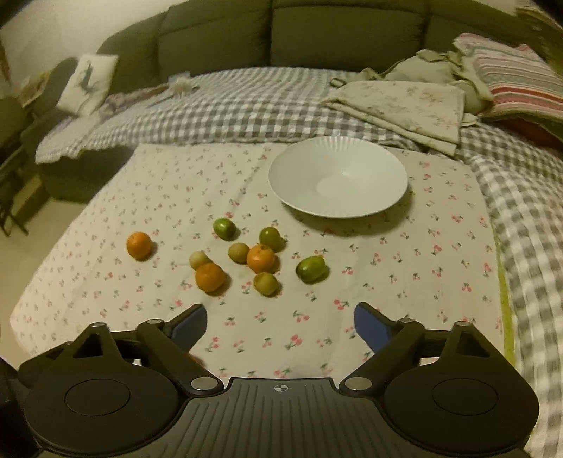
What's the camera depth reading for the spot at pixel <472, 136>? Use millimeters. Roughly is fine. Answer: roughly 408mm
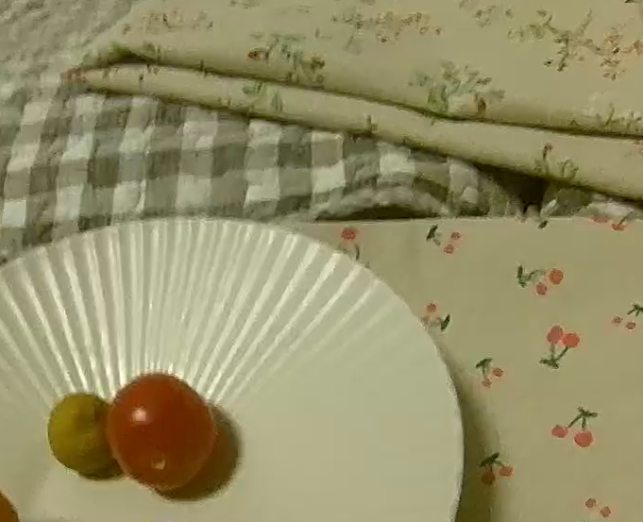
What's the camera depth reading for the spot at pixel <320, 202>? Use millimeters. Roughly is fine. Answer: roughly 294mm
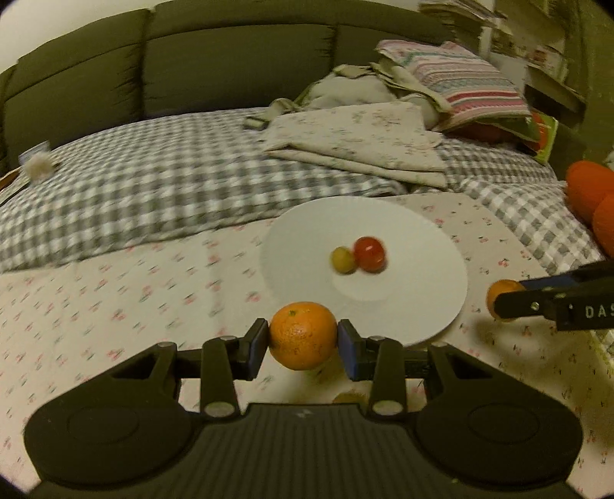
What's the camera depth reading for the spot at pixel <204, 47>? Use millimeters. Roughly is fine. Answer: roughly 615mm
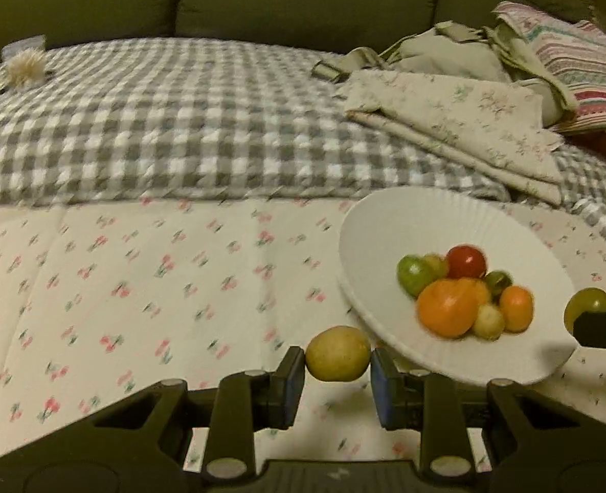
What's the camera depth reading for the spot at pixel <300, 270>? Use millimeters. Roughly is fine. Answer: roughly 302mm
